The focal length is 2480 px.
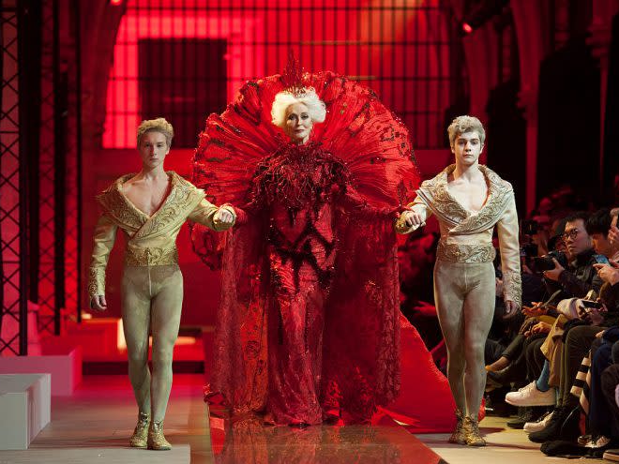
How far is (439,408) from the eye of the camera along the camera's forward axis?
14879mm

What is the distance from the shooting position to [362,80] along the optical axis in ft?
122

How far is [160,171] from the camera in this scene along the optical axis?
1277cm

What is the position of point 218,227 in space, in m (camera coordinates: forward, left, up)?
(12.88, 0.47, 0.02)

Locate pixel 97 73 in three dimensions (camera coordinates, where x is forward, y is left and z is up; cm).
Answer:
(3554, 304, 227)

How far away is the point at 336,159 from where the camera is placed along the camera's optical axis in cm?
1379

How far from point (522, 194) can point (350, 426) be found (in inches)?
604

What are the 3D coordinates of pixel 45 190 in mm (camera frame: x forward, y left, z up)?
(31984, 3401, 532)

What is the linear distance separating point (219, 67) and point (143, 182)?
80.4 feet

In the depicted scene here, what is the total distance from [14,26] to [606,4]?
245 inches

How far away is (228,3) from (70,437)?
76.5ft

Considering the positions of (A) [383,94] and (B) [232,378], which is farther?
(A) [383,94]

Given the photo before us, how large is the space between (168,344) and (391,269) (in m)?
1.96

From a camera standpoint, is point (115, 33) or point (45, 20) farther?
point (115, 33)

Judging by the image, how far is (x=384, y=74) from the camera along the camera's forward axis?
37.5 m

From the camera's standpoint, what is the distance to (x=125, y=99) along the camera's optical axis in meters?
36.7

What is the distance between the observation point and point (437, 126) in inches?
1479

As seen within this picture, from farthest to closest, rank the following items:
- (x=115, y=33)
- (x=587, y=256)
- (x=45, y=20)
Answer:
(x=115, y=33) > (x=45, y=20) > (x=587, y=256)

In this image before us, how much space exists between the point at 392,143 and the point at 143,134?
219 cm

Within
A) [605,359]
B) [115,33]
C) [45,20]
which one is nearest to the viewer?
[605,359]

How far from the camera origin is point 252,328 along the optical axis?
14201mm

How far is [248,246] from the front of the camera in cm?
1411
